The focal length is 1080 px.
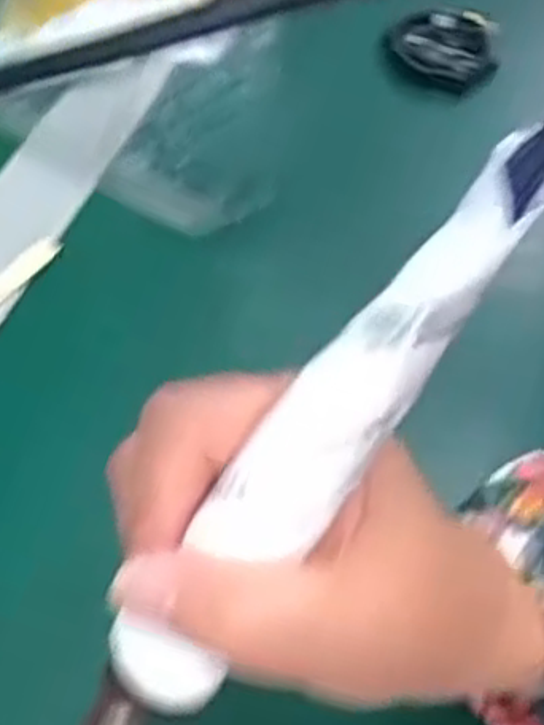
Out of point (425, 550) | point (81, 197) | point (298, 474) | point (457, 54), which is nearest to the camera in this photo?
point (298, 474)

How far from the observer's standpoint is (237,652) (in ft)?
0.746

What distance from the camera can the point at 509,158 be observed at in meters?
0.211

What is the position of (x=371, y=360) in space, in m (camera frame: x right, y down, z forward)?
(0.020, -0.001, 0.221)

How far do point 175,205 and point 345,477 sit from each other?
27.7 cm

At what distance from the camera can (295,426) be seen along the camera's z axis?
0.227m

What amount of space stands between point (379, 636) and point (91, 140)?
297mm

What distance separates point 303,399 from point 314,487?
0.062 feet

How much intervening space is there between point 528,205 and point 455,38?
354 mm

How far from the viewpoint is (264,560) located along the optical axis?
0.765 ft

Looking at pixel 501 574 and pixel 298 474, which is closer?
pixel 298 474

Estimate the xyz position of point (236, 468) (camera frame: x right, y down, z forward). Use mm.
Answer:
(-7, 22, 233)

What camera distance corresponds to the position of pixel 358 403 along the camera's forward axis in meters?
0.223

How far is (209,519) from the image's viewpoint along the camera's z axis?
0.234 meters

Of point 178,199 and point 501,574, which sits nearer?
point 501,574

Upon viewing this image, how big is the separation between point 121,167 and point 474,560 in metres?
0.261

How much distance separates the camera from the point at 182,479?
0.781 feet

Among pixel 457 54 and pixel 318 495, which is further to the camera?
pixel 457 54

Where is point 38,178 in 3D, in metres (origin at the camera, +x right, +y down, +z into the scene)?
(-0.103, -0.081, 0.482)

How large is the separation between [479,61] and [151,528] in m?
0.368

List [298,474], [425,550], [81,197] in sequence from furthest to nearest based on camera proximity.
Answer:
[81,197] → [425,550] → [298,474]

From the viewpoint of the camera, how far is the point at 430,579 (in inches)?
10.50

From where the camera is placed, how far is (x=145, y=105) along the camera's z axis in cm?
45.5
